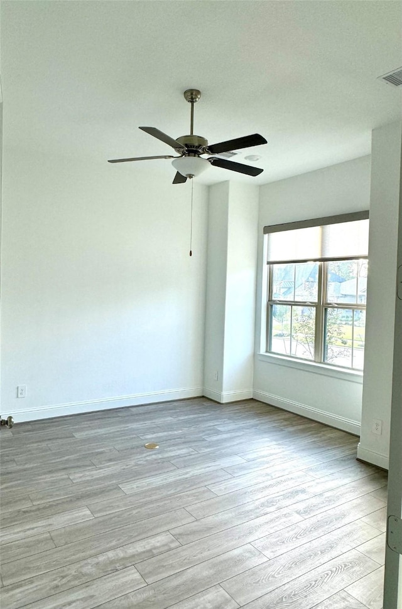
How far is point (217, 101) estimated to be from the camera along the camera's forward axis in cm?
297

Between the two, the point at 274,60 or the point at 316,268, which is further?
the point at 316,268

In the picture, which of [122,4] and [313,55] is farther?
[313,55]

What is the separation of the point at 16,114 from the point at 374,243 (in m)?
3.15

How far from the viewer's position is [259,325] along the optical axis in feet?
17.5

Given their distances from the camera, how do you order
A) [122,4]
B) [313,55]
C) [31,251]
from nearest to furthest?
[122,4] < [313,55] < [31,251]

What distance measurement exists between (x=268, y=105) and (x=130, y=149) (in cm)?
157

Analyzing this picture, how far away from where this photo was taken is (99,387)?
15.4 feet

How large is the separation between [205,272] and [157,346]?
1208mm

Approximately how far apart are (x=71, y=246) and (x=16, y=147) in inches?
43.8

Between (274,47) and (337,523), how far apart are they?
9.51 feet

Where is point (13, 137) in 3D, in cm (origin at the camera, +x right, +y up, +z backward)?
(-176, 157, -376)

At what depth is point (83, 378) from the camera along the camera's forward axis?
4.57 meters

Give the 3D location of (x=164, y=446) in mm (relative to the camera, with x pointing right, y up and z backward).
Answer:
(-339, -1310, -3695)

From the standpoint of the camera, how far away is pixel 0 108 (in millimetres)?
1699

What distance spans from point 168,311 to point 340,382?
7.32ft

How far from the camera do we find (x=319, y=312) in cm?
454

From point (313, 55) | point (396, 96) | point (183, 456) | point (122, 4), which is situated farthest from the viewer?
point (183, 456)

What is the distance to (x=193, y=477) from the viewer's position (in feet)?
10.1

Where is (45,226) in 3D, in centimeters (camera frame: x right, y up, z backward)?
(-167, 84, -430)

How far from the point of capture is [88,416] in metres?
4.50

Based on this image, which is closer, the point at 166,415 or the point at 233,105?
the point at 233,105

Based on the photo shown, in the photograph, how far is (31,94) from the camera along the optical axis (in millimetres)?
2910
